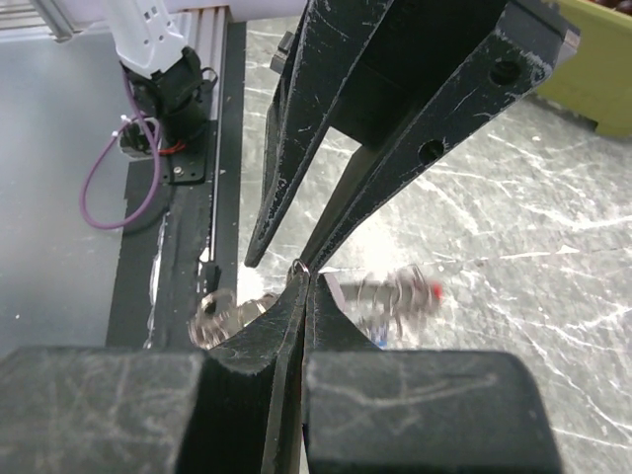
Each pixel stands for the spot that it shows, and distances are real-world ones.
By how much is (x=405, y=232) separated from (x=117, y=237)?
1.260ft

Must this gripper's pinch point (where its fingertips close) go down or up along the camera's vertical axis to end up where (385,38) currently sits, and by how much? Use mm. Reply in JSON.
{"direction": "up", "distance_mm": 81}

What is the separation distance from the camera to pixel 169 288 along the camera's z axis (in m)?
0.48

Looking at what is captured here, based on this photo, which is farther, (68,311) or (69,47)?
(69,47)

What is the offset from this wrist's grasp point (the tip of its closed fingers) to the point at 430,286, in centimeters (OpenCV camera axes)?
(13.5, 4.4, 32.1)

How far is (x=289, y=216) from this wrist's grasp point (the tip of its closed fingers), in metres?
0.38

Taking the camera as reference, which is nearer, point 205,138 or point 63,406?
point 63,406

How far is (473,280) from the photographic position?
47.2 cm

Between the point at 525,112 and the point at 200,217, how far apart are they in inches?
19.90

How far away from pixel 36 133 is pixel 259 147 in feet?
1.19

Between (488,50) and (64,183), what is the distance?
2.051 ft

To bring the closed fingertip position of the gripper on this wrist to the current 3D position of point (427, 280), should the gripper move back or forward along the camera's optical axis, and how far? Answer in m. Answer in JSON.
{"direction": "forward", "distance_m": 0.325}

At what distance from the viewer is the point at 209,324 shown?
1.524 feet

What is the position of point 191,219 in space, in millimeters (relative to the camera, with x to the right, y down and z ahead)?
(-180, -21, 529)

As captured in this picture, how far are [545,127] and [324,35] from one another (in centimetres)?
57.4

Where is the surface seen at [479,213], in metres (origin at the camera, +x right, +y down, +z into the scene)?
(0.207, -0.028, 0.512)

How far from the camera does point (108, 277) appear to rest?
494mm

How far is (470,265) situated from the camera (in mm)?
481

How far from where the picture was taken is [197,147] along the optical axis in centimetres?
57.3

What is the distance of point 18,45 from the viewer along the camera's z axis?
2.325ft

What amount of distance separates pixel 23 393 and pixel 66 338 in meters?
0.53

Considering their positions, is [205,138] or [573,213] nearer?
[573,213]

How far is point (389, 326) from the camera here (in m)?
0.45

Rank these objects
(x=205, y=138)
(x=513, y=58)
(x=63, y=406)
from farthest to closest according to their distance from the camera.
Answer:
(x=205, y=138)
(x=513, y=58)
(x=63, y=406)

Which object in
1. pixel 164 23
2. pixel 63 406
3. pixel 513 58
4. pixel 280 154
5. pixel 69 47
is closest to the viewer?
pixel 63 406

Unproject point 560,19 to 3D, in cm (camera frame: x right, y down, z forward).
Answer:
(6.8, -6.2, 11.0)

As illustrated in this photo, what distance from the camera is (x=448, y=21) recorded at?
0.369 ft
